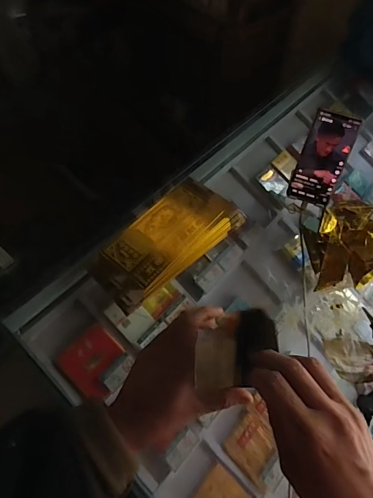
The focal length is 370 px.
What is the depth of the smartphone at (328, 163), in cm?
63.1
